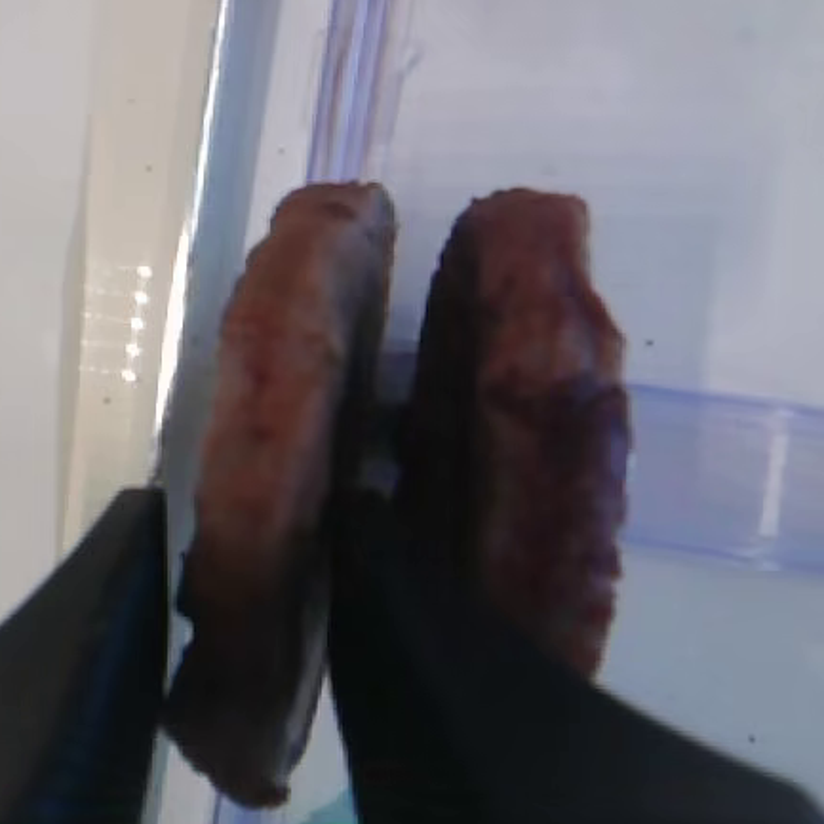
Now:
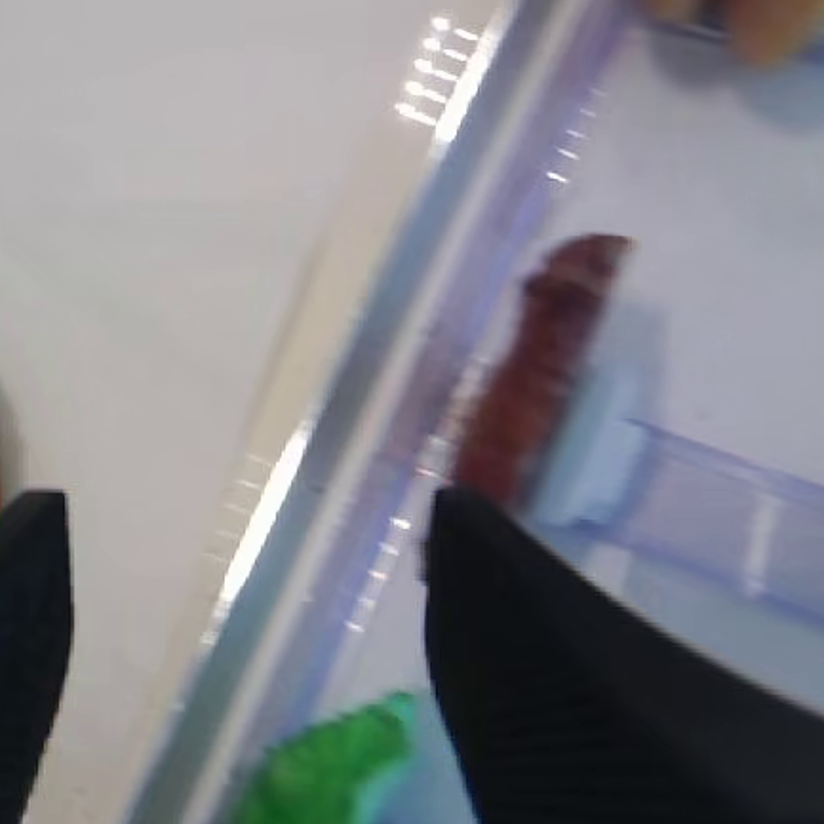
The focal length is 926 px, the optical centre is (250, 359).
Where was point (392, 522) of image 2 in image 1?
hidden
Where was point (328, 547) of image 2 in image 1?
hidden
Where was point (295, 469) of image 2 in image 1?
hidden
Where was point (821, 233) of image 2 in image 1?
[747, 65]
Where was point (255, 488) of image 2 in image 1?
hidden
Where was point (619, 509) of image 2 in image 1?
hidden
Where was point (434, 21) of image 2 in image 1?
out of view
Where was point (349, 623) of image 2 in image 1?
hidden
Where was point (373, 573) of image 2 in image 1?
hidden
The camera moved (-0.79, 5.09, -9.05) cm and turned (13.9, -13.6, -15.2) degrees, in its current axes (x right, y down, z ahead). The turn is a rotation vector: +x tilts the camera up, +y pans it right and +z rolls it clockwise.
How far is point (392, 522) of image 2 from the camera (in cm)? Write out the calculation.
In image 1: hidden, so can't triangulate
Depth by eye: about 26.7 cm
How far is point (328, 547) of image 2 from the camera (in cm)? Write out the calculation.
In image 1: hidden, so can't triangulate
Depth by eye: about 27.0 cm
